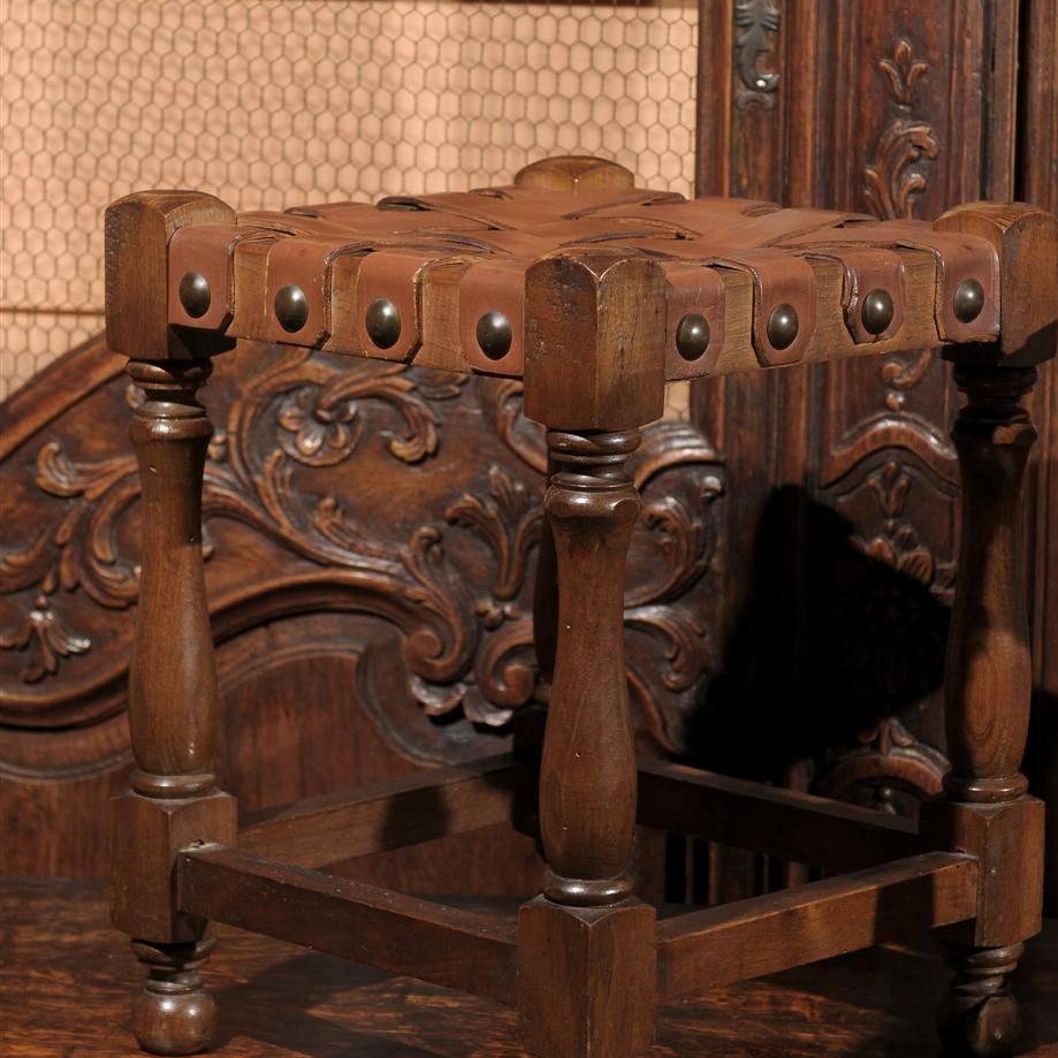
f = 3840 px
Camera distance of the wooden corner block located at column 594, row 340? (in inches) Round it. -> 67 inches
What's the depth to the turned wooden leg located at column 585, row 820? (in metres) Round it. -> 1.76 metres
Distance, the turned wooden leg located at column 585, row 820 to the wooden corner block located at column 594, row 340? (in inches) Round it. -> 9 inches
